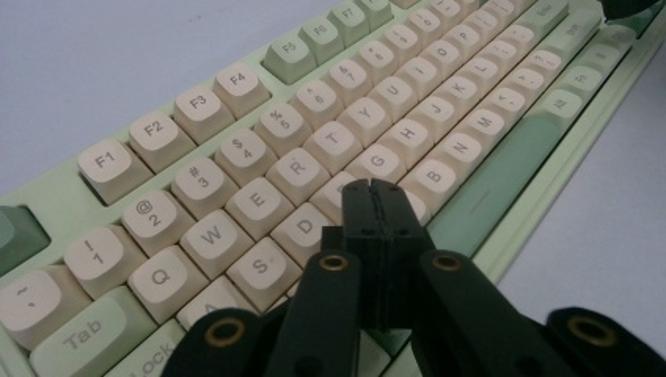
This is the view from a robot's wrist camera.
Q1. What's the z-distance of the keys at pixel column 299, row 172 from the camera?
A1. It's roughly 12 cm from the lens.

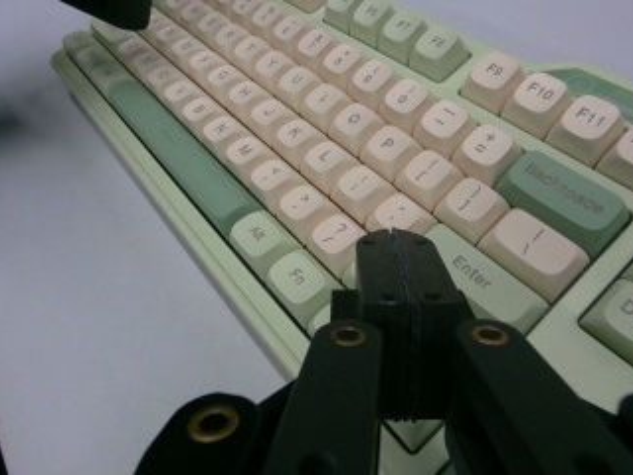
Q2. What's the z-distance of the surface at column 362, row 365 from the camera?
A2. It's roughly 6 cm from the lens.

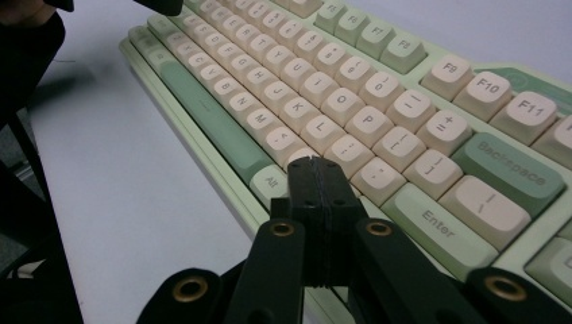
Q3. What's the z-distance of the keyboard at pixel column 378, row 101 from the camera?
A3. It's roughly 15 cm from the lens.

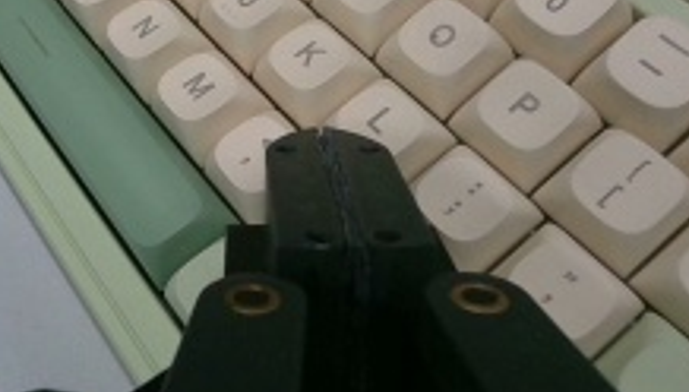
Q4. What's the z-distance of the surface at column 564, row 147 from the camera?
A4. It's roughly 11 cm from the lens.

